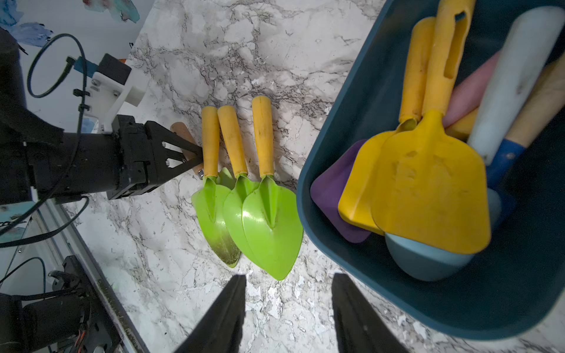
Operator: Determine whether the point at 298,81 is located at a distance greater than 7 inches from the camera. (yes/no)
Robot: Yes
Operator: When you look at this picture and think about how far things are from the camera, which would you say is nearer, the point at 209,186 or the point at 437,236? Tell me briefly.
Robot: Going with the point at 437,236.
Operator: Where along the depth axis is the point at 163,217, counting from the camera? Report lengths in inches. Tell me briefly.
Robot: 12.5 inches, roughly.
Operator: i need the depth for the point at 458,286
Report lengths in inches. Tell me briefly.
Robot: Approximately 6.2 inches.
Operator: The point at 151,333 and the point at 458,281: distance? Report lengths in inches. Tell me briefly.
Robot: Straight line: 15.2 inches.
Operator: Please report the distance between the lens and the point at 151,333. Report lengths in inches. Tell me briefly.
Robot: That's 11.4 inches.
Operator: Work out how far the point at 458,281 is from the camera's viewpoint. Report lengths in inches. Tell me briefly.
Robot: 6.4 inches or so.
